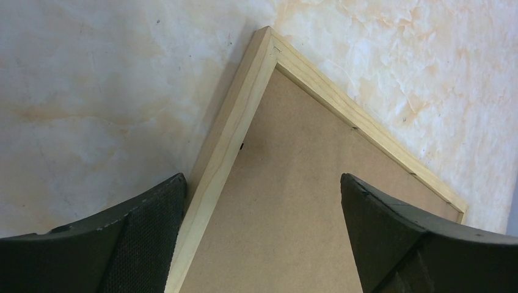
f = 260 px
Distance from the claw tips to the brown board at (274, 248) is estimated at 7 cm.
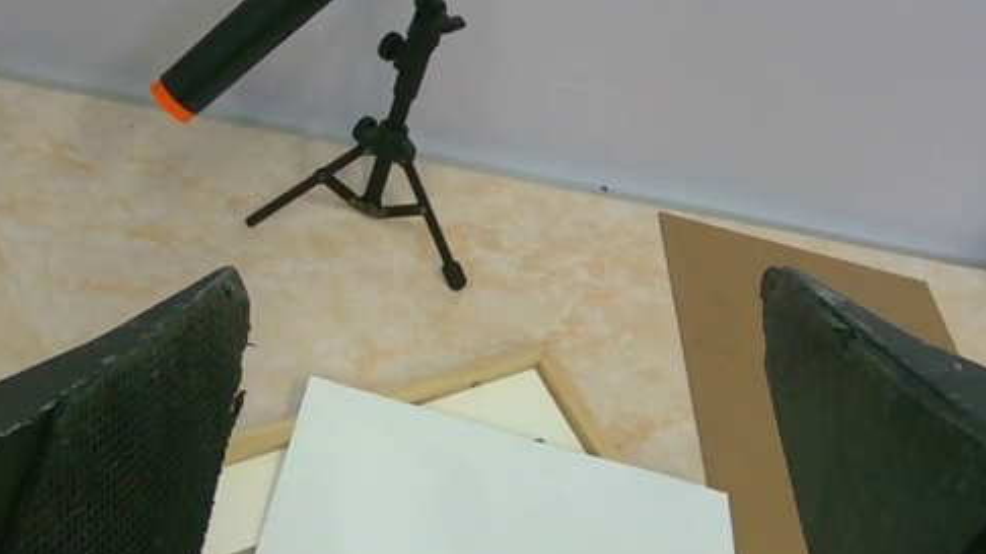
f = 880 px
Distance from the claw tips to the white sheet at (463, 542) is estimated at 43 cm.
